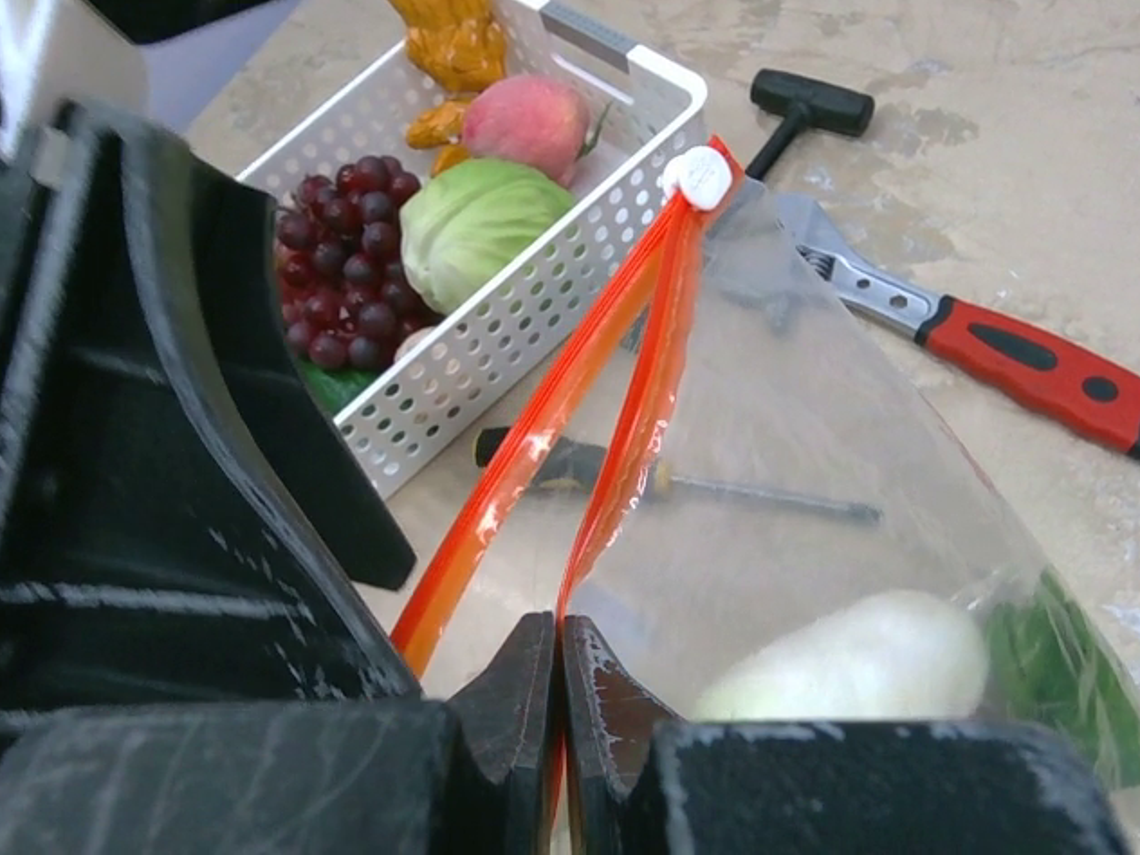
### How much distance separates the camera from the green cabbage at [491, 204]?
39.6 centimeters or so.

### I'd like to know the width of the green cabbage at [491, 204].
About 8.7 centimeters across.

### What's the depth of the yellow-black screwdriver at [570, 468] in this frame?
40.9 centimeters from the camera.

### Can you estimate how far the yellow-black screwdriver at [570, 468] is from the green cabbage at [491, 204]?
14.0 centimeters or so.

